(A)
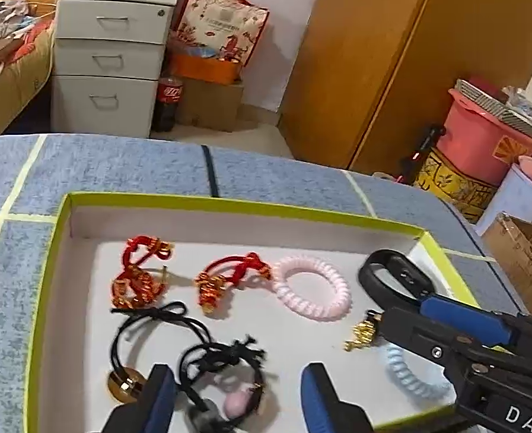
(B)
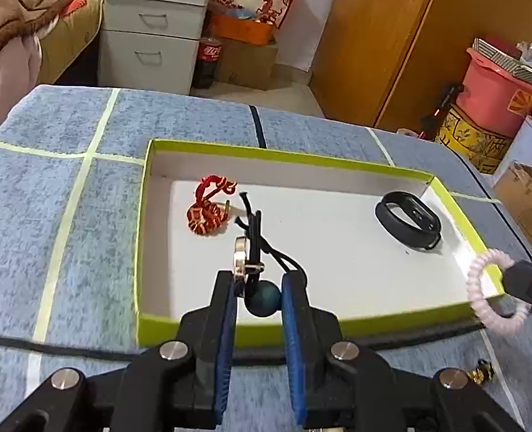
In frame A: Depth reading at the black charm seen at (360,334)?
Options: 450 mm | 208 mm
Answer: 208 mm
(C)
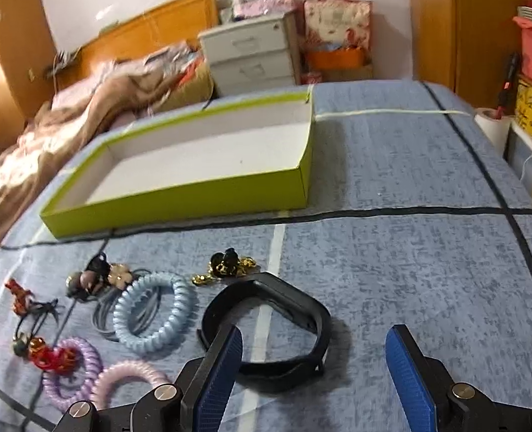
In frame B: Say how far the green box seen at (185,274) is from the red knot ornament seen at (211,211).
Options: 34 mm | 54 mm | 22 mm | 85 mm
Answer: 54 mm
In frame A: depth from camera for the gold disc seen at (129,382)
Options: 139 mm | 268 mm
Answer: 139 mm
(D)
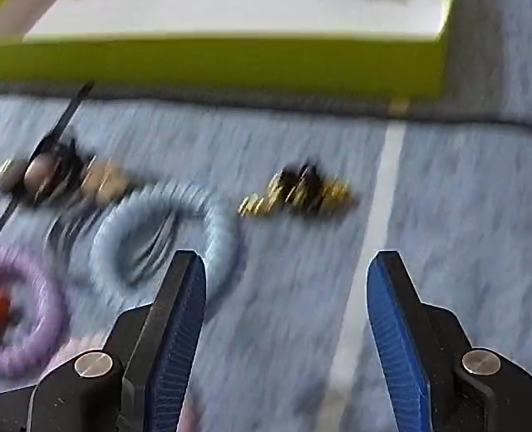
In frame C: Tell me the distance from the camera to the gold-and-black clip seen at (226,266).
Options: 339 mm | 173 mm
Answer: 173 mm
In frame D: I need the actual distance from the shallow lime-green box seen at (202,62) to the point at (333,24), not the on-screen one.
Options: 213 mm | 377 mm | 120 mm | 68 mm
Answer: 68 mm
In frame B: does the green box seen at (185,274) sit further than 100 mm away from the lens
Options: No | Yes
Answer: Yes
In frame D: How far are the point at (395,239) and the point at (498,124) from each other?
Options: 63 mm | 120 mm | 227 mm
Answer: 63 mm
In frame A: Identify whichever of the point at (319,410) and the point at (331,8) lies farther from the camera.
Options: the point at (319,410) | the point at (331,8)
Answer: the point at (331,8)
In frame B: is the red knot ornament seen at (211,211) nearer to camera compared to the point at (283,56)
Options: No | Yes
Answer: Yes
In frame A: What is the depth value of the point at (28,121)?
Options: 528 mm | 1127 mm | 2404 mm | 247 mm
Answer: 1127 mm
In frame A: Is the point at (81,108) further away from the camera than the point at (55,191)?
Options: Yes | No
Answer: Yes
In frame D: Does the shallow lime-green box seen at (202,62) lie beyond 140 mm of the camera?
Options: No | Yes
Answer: Yes
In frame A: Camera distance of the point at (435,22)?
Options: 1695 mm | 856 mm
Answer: 856 mm
